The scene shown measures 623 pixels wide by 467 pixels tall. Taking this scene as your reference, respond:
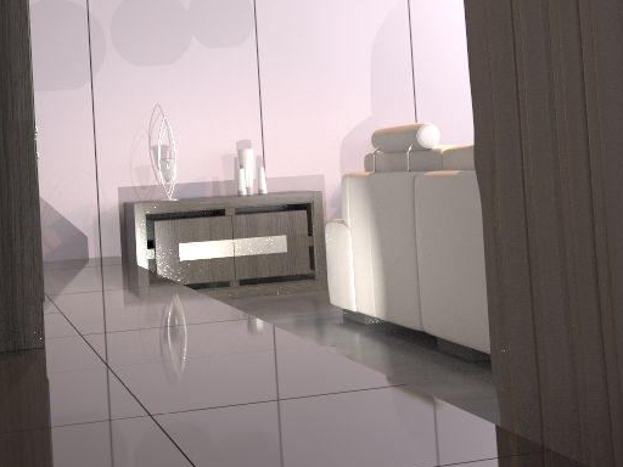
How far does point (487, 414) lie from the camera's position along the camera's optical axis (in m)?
3.12

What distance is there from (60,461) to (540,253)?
2.84 feet

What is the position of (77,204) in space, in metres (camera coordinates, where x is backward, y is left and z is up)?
(-6.06, 1.33, 0.16)

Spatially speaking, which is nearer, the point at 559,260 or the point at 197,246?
the point at 559,260

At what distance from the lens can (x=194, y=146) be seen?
247 inches

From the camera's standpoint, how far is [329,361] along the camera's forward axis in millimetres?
2386

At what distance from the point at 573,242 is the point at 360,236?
2850mm

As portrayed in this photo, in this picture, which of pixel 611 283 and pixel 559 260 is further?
pixel 559 260

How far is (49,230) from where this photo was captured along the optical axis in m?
6.02

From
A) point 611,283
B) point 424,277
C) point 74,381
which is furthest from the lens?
point 424,277

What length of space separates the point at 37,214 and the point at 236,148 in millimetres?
3655

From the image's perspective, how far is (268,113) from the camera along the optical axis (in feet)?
21.0

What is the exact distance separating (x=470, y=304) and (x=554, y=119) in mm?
1927

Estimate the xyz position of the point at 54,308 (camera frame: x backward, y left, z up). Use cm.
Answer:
(-353, 85, -25)

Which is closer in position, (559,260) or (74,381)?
(559,260)

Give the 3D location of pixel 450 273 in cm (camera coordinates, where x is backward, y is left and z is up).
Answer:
(-384, -48, -13)

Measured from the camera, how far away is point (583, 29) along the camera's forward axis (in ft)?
5.57

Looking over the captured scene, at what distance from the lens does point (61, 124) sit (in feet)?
19.7

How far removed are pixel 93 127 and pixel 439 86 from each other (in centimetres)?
219

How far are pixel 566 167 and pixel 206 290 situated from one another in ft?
14.0

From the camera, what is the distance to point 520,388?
6.56 ft

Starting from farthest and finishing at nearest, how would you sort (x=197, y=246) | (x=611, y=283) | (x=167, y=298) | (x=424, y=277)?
(x=197, y=246)
(x=424, y=277)
(x=167, y=298)
(x=611, y=283)

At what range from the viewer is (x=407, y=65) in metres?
6.68
